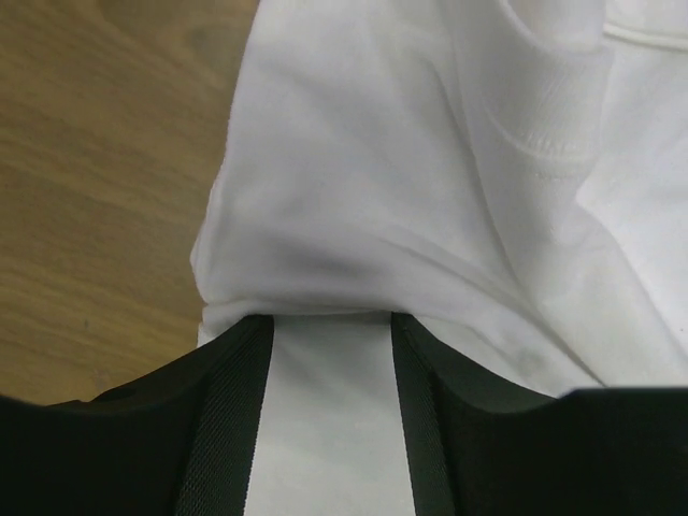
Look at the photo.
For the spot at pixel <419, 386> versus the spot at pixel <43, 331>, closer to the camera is the spot at pixel <419, 386>.
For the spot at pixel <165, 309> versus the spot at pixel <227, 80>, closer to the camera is the spot at pixel <227, 80>.
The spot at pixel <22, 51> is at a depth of 123 mm.
